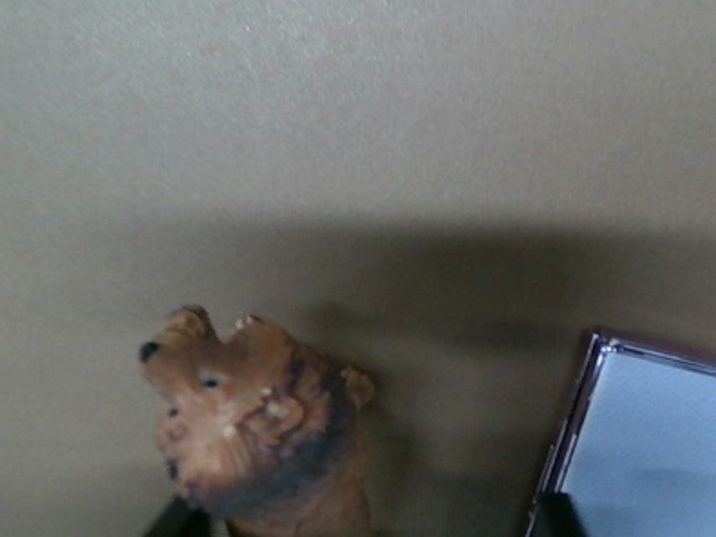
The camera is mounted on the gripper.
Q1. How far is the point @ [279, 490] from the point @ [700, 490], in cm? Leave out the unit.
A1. 12

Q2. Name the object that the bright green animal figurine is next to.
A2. The figurine is brown, not green; a silver-edged flat object is nearby.

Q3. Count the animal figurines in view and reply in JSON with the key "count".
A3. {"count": 1}

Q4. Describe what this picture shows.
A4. A brown animal figurine with a dark band around its neck and part of a pale, shiny-framed rectangular object are seen against a plain grey-beige surface.

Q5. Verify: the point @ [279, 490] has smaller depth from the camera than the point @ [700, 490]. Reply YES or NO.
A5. YES

